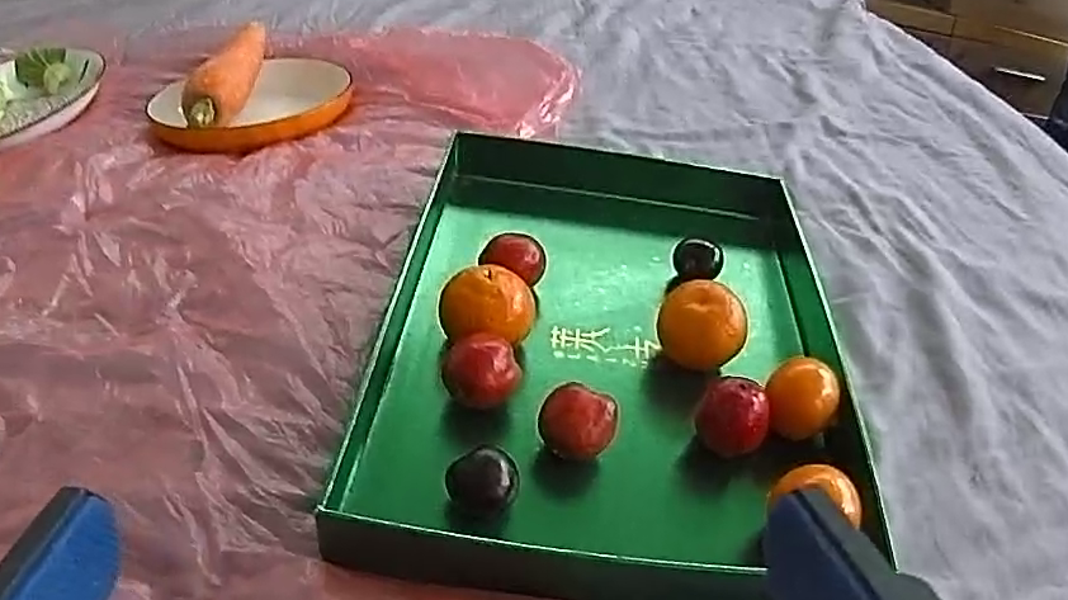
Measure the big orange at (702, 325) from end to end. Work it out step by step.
True span ≈ 4.4 cm
Edge pixels: (702, 279), (702, 371)
Span in pixels = 371 - 279 = 92 px
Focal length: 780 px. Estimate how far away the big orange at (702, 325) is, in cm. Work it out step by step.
Distance from the camera = focal length * true span / span in pixels = 780 * 4.4 / 92 = 37.3 cm
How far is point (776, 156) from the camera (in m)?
0.556
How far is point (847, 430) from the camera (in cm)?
30.9
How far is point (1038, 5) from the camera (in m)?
1.365
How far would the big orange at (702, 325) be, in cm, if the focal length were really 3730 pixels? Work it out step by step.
Distance from the camera = focal length * true span / span in pixels = 3730 * 4.4 / 92 = 178.4 cm
